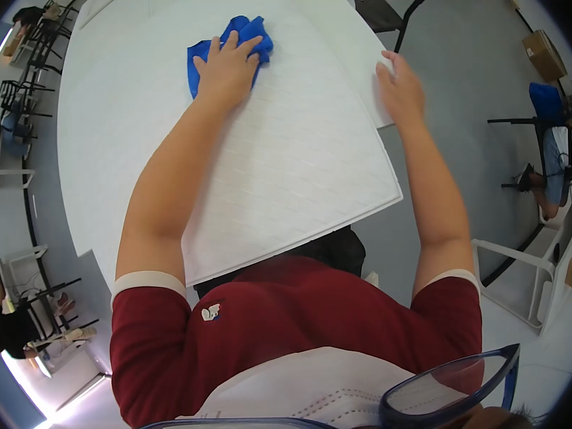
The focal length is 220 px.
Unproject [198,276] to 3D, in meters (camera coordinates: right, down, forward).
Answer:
(-0.139, 0.098, 0.320)

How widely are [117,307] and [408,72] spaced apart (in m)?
0.47

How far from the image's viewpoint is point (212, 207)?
0.30 m

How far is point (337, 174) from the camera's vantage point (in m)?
0.29

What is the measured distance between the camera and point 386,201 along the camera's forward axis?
0.29m

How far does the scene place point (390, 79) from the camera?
0.25m

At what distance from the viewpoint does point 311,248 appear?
1.523ft

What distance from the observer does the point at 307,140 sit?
0.953 feet

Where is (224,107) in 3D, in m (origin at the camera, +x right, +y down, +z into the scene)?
(-0.076, -0.135, 0.245)

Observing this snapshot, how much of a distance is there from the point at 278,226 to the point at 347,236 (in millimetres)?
271

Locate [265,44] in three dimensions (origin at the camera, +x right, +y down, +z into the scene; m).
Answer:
(-0.027, -0.253, 0.253)

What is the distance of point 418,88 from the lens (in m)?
0.24

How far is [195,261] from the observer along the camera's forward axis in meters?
0.32

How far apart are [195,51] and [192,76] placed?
0.175ft

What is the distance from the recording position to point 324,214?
0.30 meters
